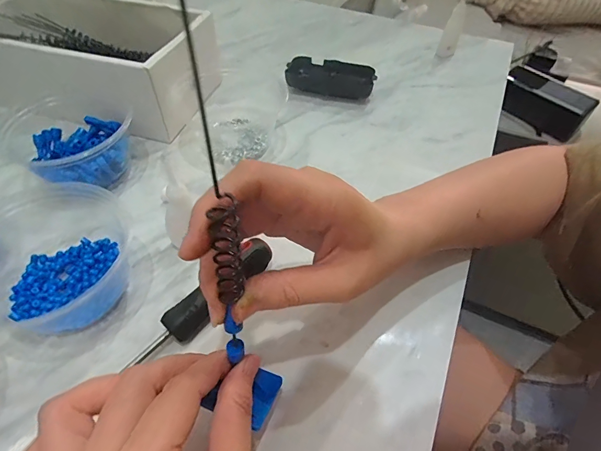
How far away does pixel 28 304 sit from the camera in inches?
10.47

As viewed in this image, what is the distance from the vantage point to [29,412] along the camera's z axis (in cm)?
23.3

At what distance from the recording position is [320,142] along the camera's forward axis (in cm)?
41.0

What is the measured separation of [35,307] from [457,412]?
391 millimetres

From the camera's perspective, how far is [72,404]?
168 mm

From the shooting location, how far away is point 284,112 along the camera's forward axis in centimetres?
44.3

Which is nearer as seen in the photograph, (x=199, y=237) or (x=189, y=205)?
(x=199, y=237)

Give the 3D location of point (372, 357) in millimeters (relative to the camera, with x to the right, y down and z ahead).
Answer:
(52, 95, 262)

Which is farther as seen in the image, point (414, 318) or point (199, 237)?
point (414, 318)

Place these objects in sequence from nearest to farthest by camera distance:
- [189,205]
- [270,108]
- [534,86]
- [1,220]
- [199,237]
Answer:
[199,237] < [189,205] < [1,220] < [270,108] < [534,86]

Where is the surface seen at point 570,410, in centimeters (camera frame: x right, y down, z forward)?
(24.1, 16.5, 32.5)

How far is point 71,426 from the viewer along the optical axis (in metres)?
0.163

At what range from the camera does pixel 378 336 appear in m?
0.272

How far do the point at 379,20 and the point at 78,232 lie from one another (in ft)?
1.832

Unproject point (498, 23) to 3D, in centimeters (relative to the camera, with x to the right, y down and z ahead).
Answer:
(56.5, -57.6, 103.7)

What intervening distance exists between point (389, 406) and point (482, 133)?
321mm

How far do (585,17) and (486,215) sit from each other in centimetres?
114.0

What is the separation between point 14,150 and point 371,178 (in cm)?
37.6

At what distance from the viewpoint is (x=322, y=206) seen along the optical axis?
0.168 m

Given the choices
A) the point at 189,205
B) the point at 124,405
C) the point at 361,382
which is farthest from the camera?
the point at 189,205

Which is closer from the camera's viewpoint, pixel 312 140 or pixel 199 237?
pixel 199 237

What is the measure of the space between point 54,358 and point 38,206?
152 mm

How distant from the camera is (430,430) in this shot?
23.5 centimetres
